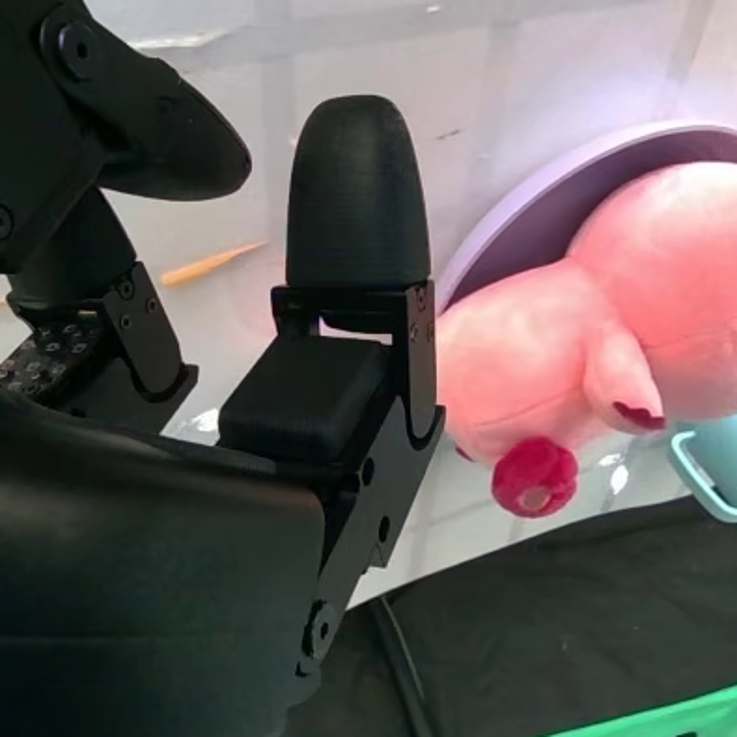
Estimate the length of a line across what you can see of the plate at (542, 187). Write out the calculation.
Real size ≈ 13.2 cm
Opposite edges: (454, 254), (736, 130)
Size in the image = √((736 - 454)² + (254 - 130)²) = 308 px
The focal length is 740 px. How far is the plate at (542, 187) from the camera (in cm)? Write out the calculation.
Distance = focal length × real size / size in the image = 740 × 13.2 / 308 = 31.7 cm
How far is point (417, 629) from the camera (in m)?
0.874
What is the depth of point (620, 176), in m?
0.319
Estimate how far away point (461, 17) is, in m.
0.252
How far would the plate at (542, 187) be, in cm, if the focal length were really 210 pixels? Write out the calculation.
Distance = focal length × real size / size in the image = 210 × 13.2 / 308 = 9.0 cm
